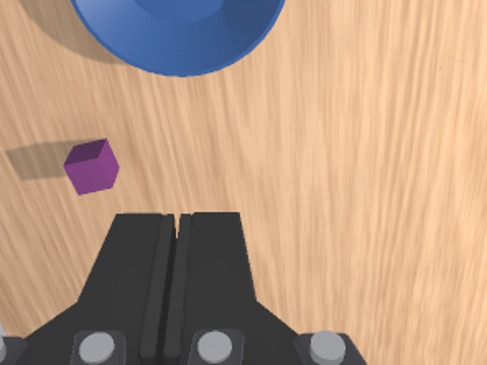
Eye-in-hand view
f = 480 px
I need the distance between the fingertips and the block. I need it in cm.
Around 27.9 cm to the block.
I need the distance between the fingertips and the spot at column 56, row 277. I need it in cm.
Around 41.1 cm to the spot at column 56, row 277.
